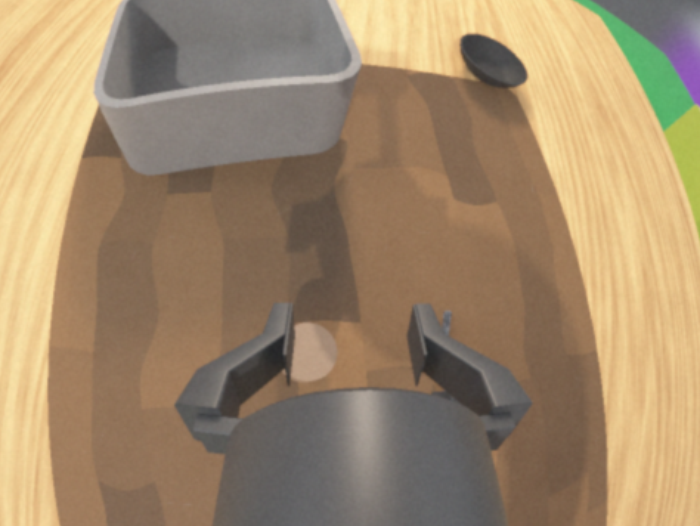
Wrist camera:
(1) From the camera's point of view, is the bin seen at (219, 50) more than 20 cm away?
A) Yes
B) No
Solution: A
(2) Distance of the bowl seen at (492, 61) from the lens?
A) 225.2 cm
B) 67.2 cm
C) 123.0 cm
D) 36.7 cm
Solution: D
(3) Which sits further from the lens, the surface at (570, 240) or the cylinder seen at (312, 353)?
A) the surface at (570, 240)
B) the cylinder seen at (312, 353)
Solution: A
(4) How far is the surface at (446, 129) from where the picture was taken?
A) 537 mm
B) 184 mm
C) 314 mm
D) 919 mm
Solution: C
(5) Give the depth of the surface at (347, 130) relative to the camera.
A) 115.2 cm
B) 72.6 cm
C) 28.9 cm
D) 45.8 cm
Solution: C
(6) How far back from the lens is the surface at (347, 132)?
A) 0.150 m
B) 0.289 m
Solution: B
